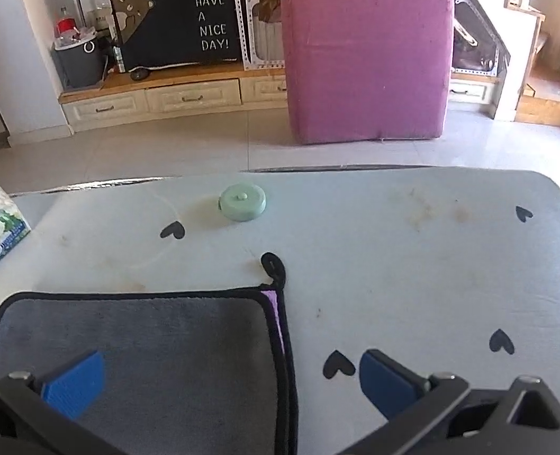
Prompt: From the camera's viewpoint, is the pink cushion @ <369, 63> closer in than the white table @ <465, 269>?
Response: no

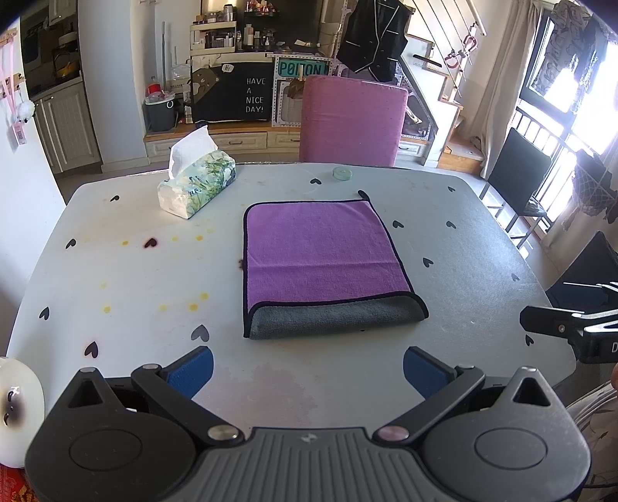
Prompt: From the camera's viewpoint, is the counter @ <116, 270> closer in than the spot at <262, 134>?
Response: yes

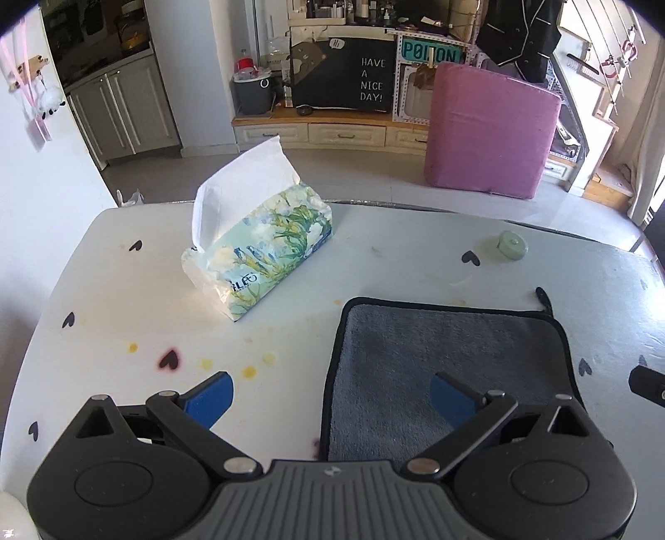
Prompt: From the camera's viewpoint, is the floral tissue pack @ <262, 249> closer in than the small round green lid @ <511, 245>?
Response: yes

